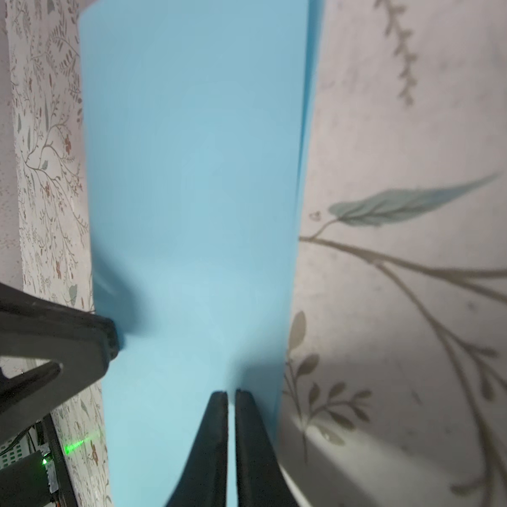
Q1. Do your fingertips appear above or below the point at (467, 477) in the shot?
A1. Above

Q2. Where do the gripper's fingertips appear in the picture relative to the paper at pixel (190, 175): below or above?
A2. Below

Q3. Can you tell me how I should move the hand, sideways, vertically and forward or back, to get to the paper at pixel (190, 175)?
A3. Left 1.3 centimeters, up 6.5 centimeters and forward 3.2 centimeters

